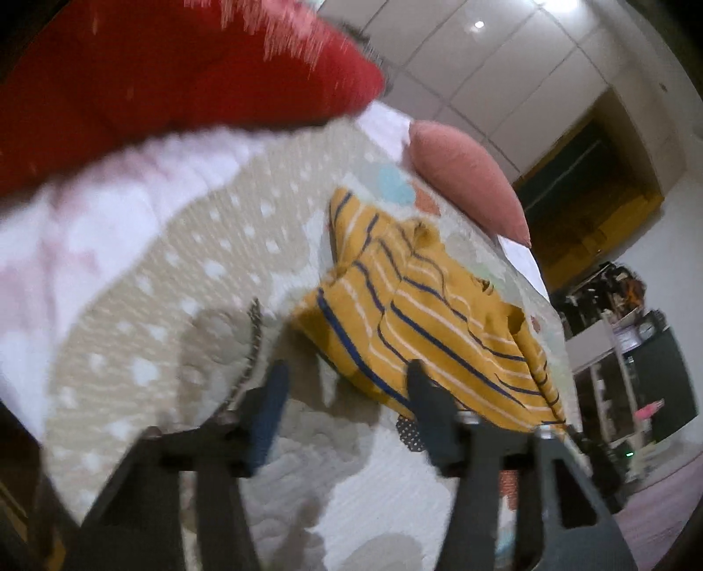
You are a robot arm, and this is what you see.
> For my depth test, please say which of the spot at pixel [208, 202] and the spot at pixel [352, 190] is the farther object. Answer in a sentence.
Of the two, the spot at pixel [208, 202] and the spot at pixel [352, 190], the farther is the spot at pixel [352, 190].
> The spot at pixel [208, 202] from the spot at pixel [220, 377], distance? [inches] Answer in a sentence.
The Euclidean distance from the spot at pixel [208, 202] to the spot at pixel [220, 377] measures 6.5 inches.
> How far is the spot at pixel [349, 352] from me, looking through this camera? [inches] Answer in a sentence.
The camera sees the spot at pixel [349, 352] at a depth of 6.6 inches.
> Distance between the spot at pixel [349, 352] and the spot at pixel [438, 135] please
[inches] Answer in a sentence.
The real-world distance between the spot at pixel [349, 352] and the spot at pixel [438, 135] is approximately 22.7 inches.
> The spot at pixel [220, 377] is how far from the camera? [inches] Answer in a sentence.
The z-distance from the camera to the spot at pixel [220, 377] is 6.0 inches.
> Work out how far the spot at pixel [438, 135] is from the camera's viewpoint. [inches] Answer in a sentence.
From the viewpoint of this photo, the spot at pixel [438, 135] is 20.6 inches away.
